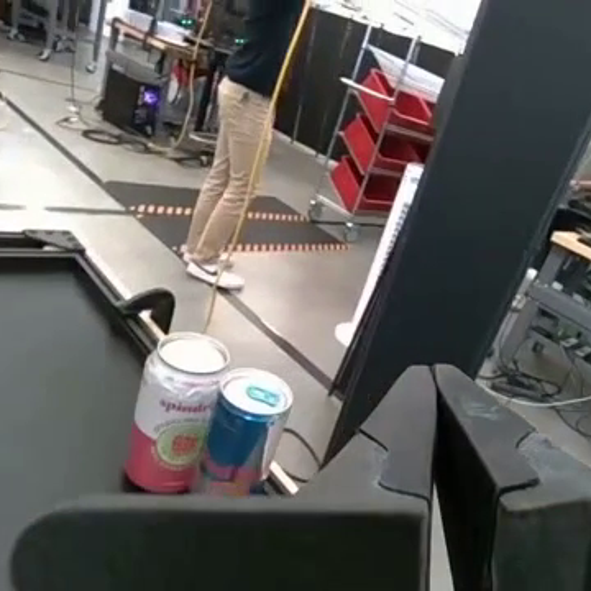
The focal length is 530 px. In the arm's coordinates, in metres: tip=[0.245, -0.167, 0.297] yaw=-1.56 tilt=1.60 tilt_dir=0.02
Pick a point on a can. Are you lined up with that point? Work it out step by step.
Can: at (256, 399)
Spot straight below the gripper: below the picture
Offset right in the picture ≈ -0.042 m
Offset up in the picture ≈ 0.236 m
Picture right, in the arm's axes = (cos(yaw), sin(yaw)) = (cos(-1.56), sin(-1.56)) = (0.011, -1.000)
Picture up, in the arm's axes = (-sin(yaw), cos(yaw)) = (1.000, 0.011)
Move = offset right × picture right + offset up × picture up = -0.042 × (0.011, -1.000) + 0.236 × (1.000, 0.011) = (0.236, 0.045) m
Goal = tip + move = (0.245, -0.167) + (0.236, 0.045) = (0.481, -0.122) m
Length of the move = √(0.236² + 0.045²) = 0.240 m
Lined up (within 0.02 m)? 0.240 ≥ 0.02, so no
